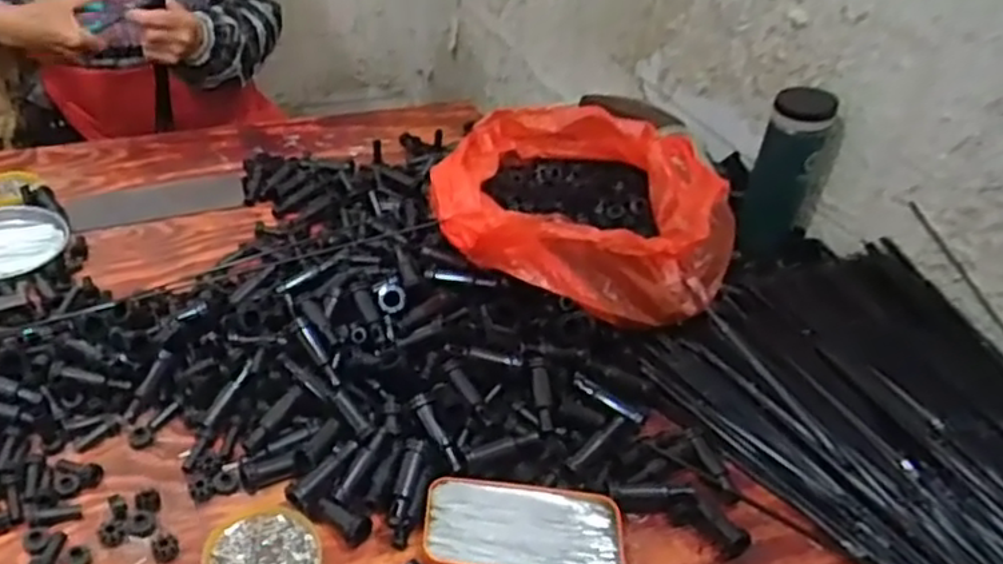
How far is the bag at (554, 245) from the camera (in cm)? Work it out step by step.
Edge pixels: (433, 166), (717, 291)
True size: about 30.4 cm
Size in pixels = sqrt((717 - 433)^2 + (291 - 166)^2) = 310 px
Focal length: about 820 px
Distance = focal length * true size / size in pixels = 820 * 30.4 / 310 = 80.4 cm
